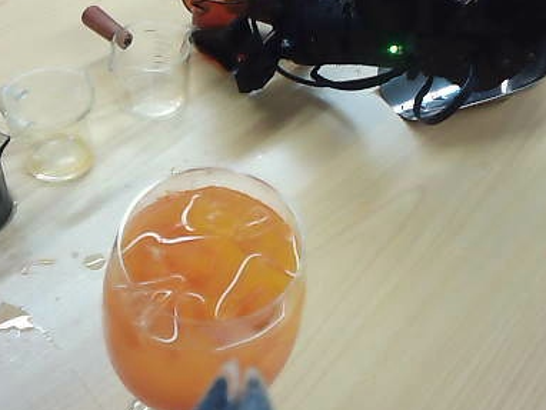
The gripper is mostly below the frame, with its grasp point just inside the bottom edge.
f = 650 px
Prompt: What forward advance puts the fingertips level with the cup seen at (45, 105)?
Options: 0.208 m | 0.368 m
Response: 0.368 m

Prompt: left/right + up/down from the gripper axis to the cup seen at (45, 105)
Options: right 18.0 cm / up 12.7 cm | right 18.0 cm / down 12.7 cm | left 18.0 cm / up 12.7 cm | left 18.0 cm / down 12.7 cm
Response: left 18.0 cm / down 12.7 cm

